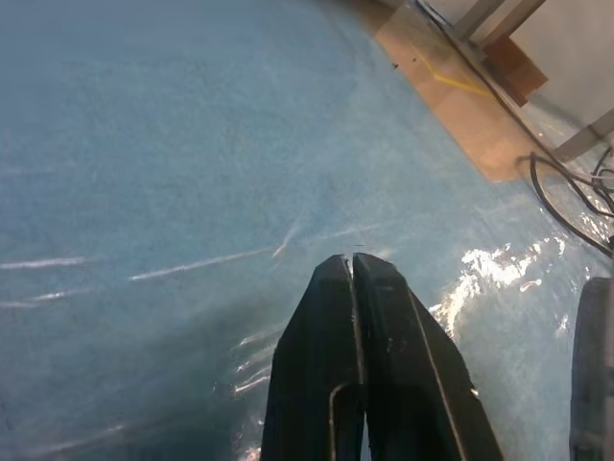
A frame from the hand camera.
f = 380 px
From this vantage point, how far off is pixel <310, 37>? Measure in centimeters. Approx. 29.0 centimeters.
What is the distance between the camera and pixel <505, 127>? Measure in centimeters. Approx. 52.7 centimeters.
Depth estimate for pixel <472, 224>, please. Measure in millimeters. Approx. 263 millimeters.
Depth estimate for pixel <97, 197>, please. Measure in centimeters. Approx. 10.9 centimeters.
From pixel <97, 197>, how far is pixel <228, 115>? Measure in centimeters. Approx. 7.7 centimeters.
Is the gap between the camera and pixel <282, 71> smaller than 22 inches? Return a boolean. True
